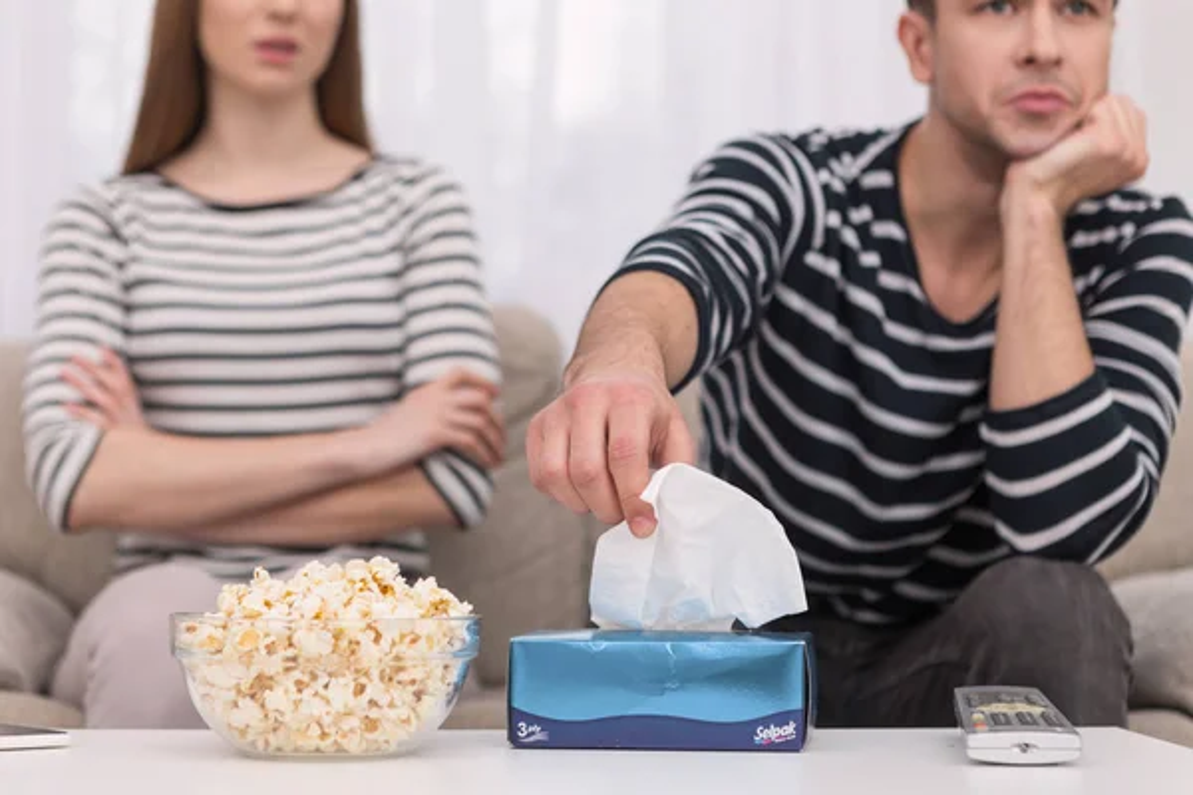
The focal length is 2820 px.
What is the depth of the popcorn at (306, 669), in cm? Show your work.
Opposite edges: (170, 648), (478, 648)
Physical size across the view ≈ 19.8 cm
Size in pixels = 478 - 170 = 308 px
Depth = focal length * physical size / size in pixels = 2820 * 19.8 / 308 = 181.3 cm
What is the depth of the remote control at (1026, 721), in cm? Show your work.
Opposite edges: (961, 733), (1079, 733)
Physical size across the view ≈ 7.6 cm
Size in pixels = 1079 - 961 = 118 px
Depth = focal length * physical size / size in pixels = 2820 * 7.6 / 118 = 181.6 cm
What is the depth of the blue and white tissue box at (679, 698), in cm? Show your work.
Opposite edges: (506, 690), (814, 696)
Physical size across the view ≈ 20.3 cm
Size in pixels = sqrt((814 - 506)^2 + (696 - 690)^2) = 308 px
Depth = focal length * physical size / size in pixels = 2820 * 20.3 / 308 = 185.9 cm
